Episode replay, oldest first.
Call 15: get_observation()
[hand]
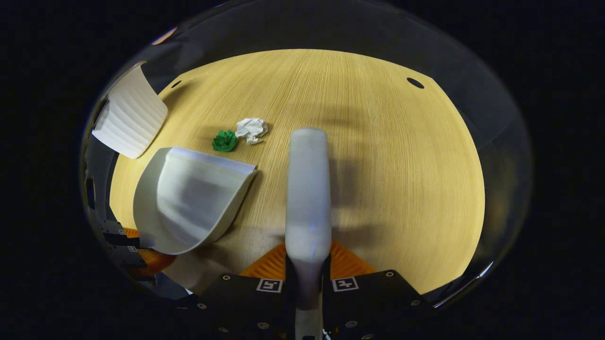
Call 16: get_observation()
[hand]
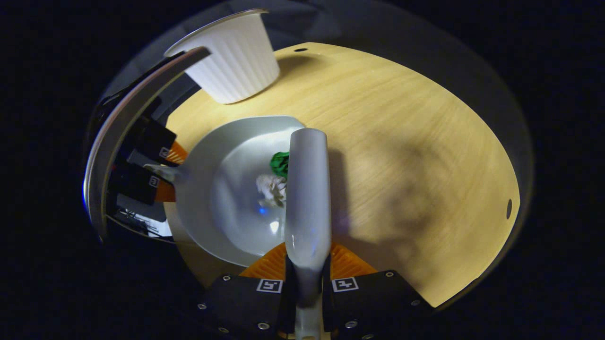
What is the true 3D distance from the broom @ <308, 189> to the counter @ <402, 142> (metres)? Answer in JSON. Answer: {"answer_m": 0.158}
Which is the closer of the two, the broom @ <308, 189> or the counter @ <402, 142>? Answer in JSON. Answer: {"answer": "broom"}
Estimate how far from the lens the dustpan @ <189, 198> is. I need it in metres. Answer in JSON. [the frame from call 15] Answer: {"answer_m": 0.168}
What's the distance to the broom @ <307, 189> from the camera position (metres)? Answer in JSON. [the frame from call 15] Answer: {"answer_m": 0.117}
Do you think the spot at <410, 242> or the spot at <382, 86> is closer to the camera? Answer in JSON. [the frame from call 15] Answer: {"answer": "spot at <410, 242>"}
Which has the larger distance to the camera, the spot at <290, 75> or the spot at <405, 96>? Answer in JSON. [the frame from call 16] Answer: {"answer": "spot at <290, 75>"}
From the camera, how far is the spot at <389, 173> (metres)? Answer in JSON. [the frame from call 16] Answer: {"answer_m": 0.165}
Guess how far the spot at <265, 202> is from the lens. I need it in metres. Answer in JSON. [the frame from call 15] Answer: {"answer_m": 0.163}
